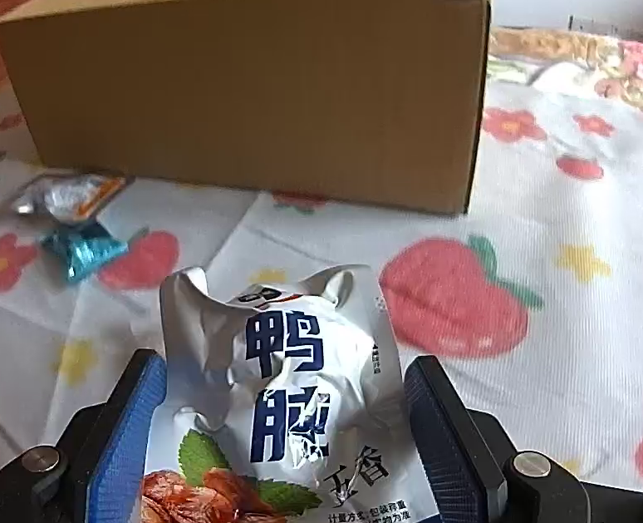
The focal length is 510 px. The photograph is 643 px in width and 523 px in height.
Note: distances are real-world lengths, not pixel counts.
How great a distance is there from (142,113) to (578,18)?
75.60 inches

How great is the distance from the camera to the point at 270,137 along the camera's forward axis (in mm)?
272

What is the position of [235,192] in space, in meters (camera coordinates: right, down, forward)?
(-0.052, -0.042, 0.306)

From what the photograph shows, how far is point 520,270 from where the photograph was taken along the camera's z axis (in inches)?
9.75

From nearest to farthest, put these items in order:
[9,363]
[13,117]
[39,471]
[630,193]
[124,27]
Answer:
[39,471] < [9,363] < [124,27] < [630,193] < [13,117]

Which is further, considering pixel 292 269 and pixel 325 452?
pixel 292 269

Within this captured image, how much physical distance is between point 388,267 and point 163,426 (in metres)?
0.169

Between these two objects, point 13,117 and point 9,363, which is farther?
point 13,117

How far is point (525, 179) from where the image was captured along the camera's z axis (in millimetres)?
301

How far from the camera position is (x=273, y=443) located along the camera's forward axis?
99 millimetres

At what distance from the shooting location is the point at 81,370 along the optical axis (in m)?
0.215

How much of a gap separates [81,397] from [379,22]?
8.41 inches

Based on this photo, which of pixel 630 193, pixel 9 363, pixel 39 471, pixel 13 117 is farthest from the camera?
pixel 13 117

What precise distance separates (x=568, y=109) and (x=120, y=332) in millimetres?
360

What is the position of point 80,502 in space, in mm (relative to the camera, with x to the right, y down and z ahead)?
(-37, 38, 67)

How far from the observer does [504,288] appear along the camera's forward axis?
0.787 ft

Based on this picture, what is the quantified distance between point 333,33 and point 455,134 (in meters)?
0.077

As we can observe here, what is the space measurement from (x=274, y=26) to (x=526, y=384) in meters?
0.197

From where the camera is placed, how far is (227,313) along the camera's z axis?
0.115m

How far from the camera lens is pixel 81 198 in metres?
0.293

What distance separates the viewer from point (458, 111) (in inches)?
9.14

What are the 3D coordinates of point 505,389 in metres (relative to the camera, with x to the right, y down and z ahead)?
(0.077, 0.054, 0.201)

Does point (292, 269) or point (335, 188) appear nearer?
point (292, 269)
